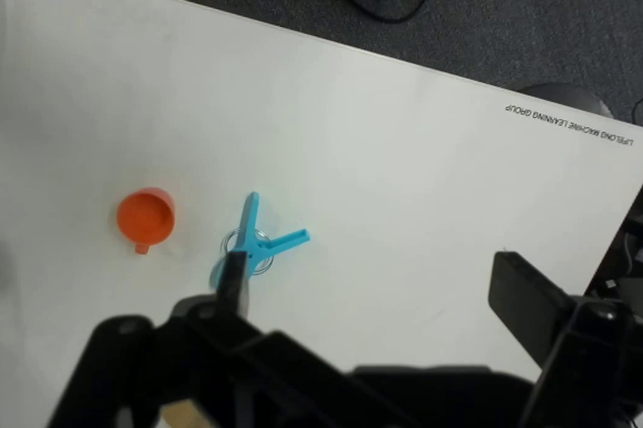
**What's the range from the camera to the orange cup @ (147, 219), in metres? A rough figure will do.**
about 0.46 m

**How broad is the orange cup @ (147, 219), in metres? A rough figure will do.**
about 0.06 m

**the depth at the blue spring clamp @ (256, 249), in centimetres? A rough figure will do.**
about 50 cm

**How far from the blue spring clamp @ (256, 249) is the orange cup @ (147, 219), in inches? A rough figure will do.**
about 5 in

